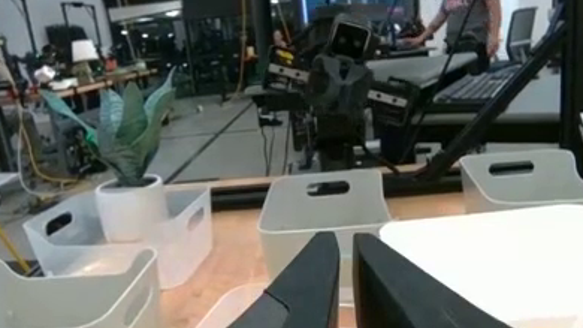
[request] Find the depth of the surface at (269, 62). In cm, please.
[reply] 59.4 cm
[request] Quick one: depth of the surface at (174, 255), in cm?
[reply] 53.3 cm
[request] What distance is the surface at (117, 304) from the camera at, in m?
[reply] 0.370 m
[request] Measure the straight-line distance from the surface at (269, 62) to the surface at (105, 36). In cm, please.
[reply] 459.2 cm
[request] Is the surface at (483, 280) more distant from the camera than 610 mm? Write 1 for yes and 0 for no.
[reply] 0
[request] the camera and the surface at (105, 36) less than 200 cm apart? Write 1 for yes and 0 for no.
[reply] 0
